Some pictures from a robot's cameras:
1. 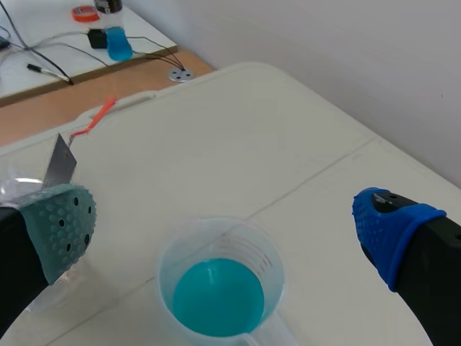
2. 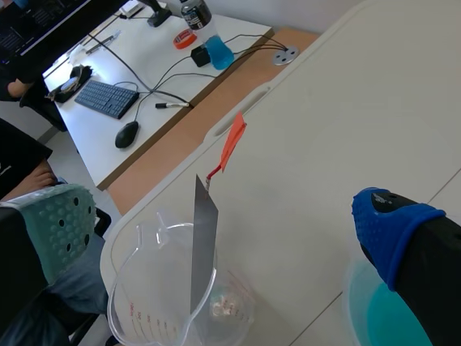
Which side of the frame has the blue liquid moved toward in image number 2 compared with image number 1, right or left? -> Right
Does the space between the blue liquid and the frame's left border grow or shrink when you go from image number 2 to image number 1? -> Shrink
